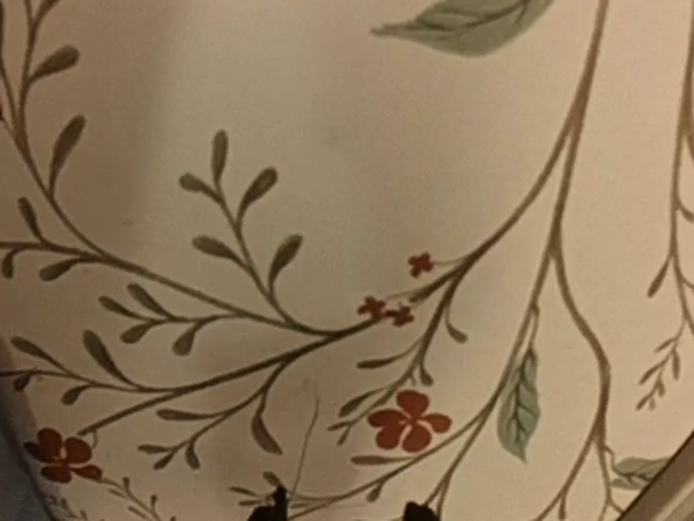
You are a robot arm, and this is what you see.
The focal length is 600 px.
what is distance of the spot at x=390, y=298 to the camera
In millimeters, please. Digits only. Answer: 98
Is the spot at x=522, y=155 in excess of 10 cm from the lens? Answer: No.
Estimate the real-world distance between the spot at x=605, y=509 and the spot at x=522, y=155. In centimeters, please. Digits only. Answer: 9.7
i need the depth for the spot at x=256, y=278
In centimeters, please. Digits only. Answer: 9.6
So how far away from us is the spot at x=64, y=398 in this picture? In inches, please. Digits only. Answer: 4.4
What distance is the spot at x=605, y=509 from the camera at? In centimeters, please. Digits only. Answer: 13.1
